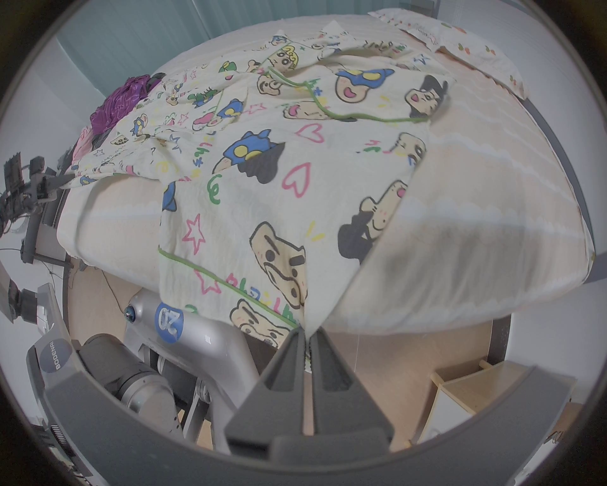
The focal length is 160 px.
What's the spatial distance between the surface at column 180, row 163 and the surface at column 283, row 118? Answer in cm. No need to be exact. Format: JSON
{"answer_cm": 10}

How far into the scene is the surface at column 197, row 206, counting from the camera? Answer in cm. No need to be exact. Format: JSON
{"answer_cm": 10}

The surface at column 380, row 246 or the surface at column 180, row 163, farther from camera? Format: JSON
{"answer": "surface at column 180, row 163"}

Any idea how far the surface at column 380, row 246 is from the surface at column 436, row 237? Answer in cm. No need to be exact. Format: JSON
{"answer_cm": 4}

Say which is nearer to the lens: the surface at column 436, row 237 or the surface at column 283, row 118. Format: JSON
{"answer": "surface at column 436, row 237"}

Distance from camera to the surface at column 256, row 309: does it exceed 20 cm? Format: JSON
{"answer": false}

